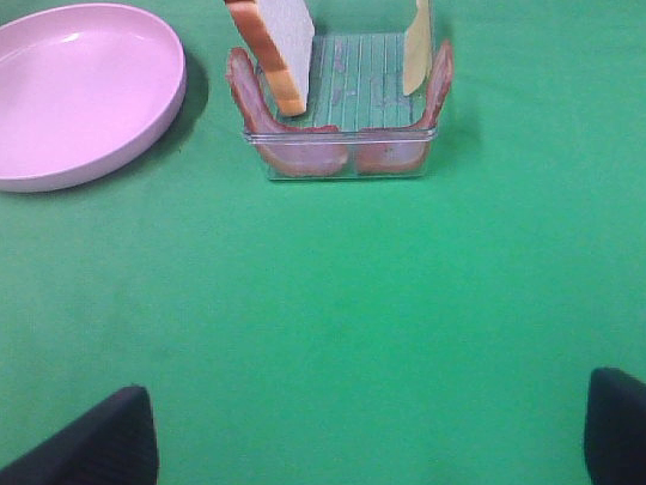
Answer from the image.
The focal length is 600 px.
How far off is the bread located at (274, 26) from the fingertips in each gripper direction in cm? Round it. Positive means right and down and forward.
[-5, -8, 36]

